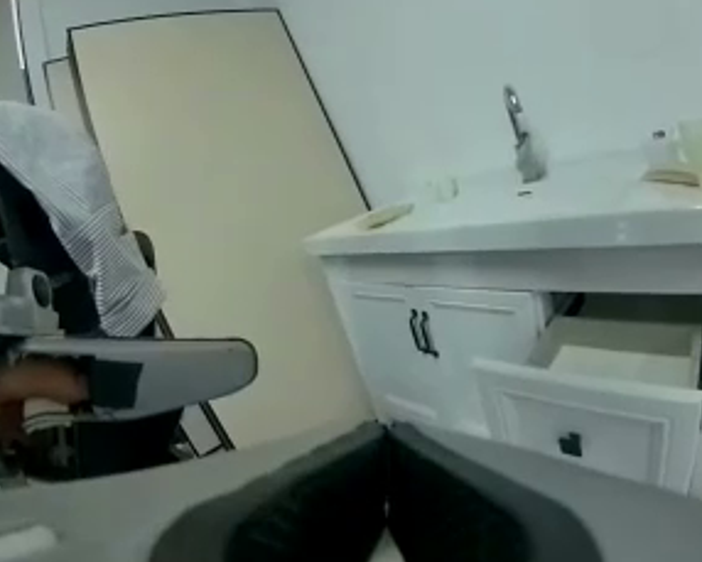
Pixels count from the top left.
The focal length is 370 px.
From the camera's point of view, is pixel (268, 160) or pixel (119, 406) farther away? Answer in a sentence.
Ranking pixel (119, 406) and pixel (268, 160) by depth, the farther comes out as pixel (268, 160).

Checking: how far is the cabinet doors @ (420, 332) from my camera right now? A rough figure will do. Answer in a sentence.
From where the picture was taken, the cabinet doors @ (420, 332) are about 34 inches away.

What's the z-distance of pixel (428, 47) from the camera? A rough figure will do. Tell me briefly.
The camera's distance to pixel (428, 47) comes out to 39 inches.

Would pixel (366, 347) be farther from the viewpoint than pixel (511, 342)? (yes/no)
yes

